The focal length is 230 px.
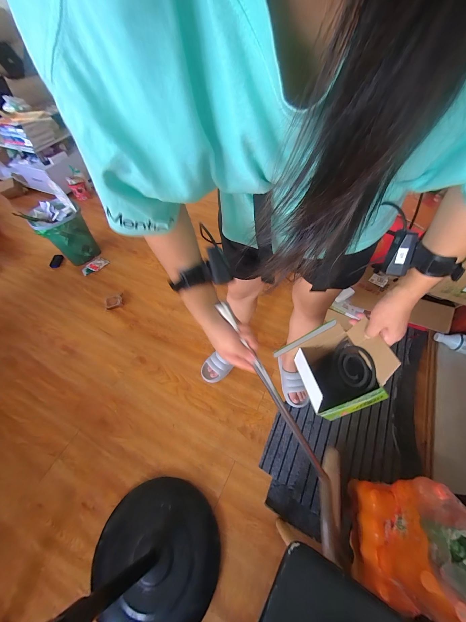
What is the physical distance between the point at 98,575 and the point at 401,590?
2.677ft

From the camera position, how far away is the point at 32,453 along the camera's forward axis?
96.1 cm

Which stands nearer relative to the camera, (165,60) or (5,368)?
(165,60)

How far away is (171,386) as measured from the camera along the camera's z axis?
1.068 metres

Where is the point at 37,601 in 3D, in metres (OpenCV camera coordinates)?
(-0.585, 0.866, 0.699)

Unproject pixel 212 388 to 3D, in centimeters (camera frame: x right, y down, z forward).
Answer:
(-9.1, 34.2, 102.8)

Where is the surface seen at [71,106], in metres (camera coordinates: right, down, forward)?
(-0.125, -0.158, 0.181)

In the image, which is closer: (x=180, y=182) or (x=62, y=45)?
(x=62, y=45)

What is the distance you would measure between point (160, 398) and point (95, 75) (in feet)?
3.434

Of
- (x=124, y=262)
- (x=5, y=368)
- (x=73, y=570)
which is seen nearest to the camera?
(x=73, y=570)

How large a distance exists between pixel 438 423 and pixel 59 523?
146.2cm

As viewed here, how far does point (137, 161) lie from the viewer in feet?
0.715

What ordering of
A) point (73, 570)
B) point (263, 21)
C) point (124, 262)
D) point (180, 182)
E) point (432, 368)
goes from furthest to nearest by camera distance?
1. point (124, 262)
2. point (432, 368)
3. point (73, 570)
4. point (180, 182)
5. point (263, 21)

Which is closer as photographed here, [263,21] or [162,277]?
[263,21]

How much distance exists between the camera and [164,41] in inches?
5.75

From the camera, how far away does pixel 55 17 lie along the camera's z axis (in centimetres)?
14.6

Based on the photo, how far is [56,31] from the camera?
150mm

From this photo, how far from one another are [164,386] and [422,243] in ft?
3.389

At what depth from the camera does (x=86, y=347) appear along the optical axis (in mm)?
1227

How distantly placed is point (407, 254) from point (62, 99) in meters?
0.452

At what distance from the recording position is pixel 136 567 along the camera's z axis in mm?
610

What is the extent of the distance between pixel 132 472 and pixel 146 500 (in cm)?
11.5

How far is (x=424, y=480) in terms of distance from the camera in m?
0.578
